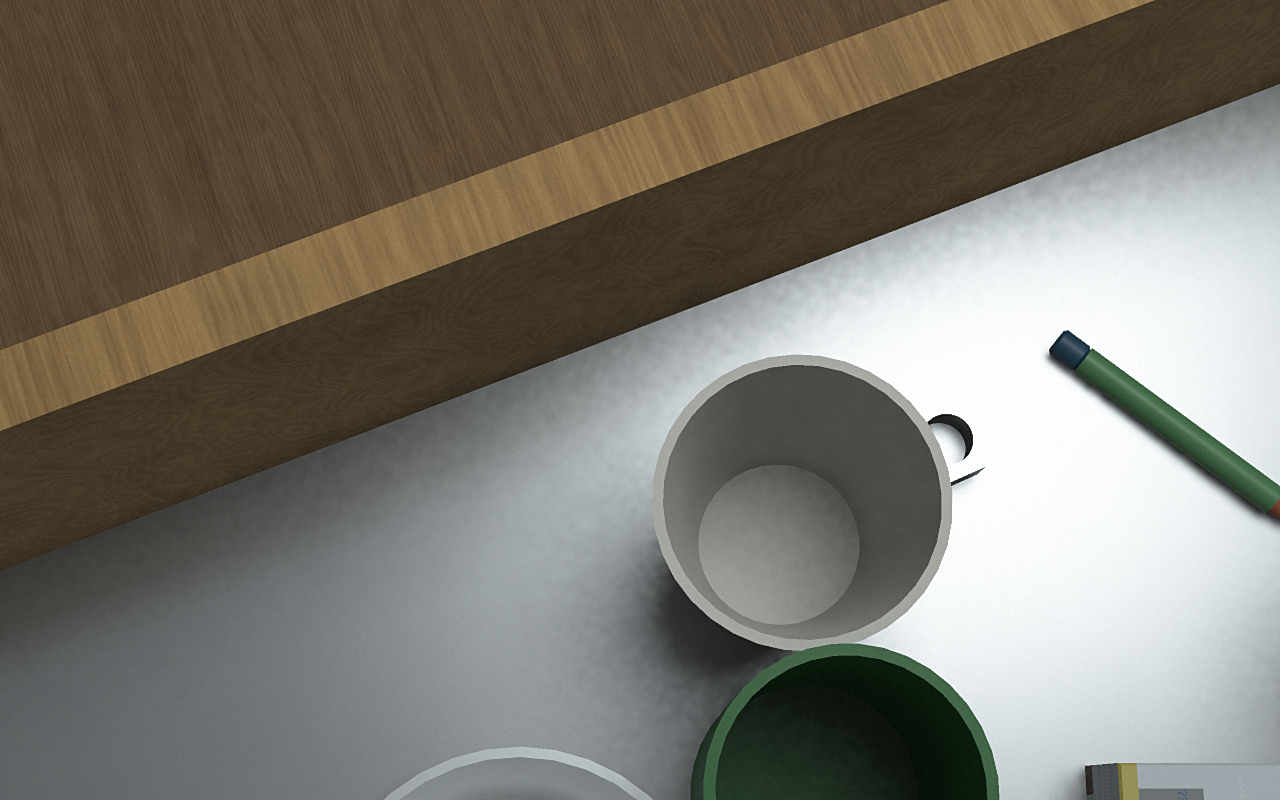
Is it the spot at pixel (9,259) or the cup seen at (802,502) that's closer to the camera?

The cup seen at (802,502)

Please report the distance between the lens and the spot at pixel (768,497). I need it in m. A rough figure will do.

0.54 m

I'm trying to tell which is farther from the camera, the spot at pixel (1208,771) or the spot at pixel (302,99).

The spot at pixel (302,99)

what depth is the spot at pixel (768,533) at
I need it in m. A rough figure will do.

0.53 m

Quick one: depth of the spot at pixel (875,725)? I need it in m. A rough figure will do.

0.52 m

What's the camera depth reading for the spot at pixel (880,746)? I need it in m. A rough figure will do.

0.52 m

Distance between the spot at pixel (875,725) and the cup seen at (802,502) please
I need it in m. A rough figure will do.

0.07 m

